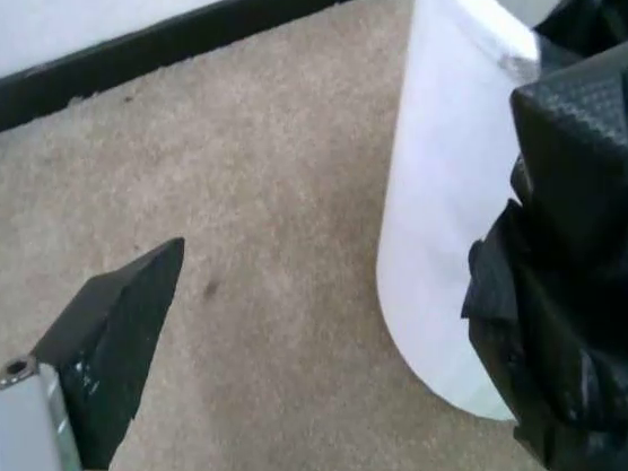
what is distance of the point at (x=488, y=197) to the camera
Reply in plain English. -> Close to 191 millimeters.
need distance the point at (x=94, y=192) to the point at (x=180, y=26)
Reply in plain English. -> Roughly 220 millimeters.
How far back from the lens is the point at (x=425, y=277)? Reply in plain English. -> I'd say 265 millimeters.
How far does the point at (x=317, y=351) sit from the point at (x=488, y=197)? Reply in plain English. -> It comes to 217 millimeters.
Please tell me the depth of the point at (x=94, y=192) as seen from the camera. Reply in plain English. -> 441 millimeters from the camera.
